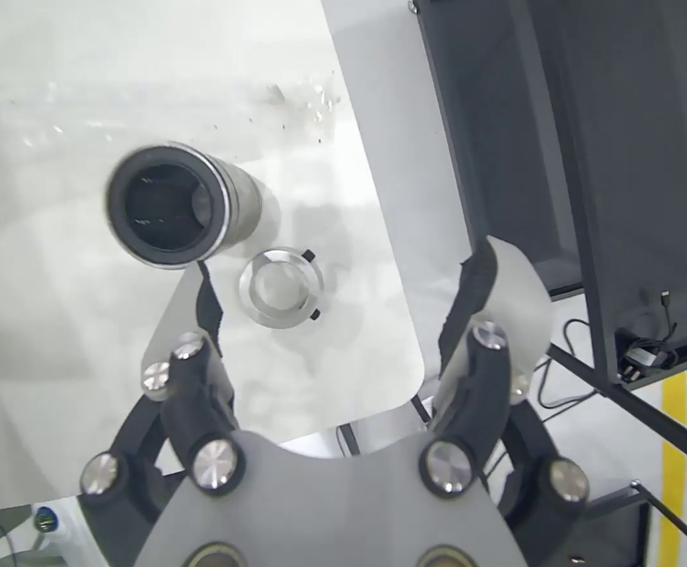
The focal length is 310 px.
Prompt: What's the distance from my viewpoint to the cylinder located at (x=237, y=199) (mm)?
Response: About 132 millimetres.

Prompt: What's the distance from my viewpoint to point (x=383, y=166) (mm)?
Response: About 766 millimetres.

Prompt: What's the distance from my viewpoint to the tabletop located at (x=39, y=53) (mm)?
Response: About 153 millimetres.

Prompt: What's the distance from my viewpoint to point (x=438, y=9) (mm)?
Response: About 635 millimetres.

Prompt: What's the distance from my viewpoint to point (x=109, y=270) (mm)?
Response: About 191 millimetres.

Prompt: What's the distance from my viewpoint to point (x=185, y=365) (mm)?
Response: About 81 millimetres.

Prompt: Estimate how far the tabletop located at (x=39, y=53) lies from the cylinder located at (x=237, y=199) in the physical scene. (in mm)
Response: Around 165 millimetres, point to point.

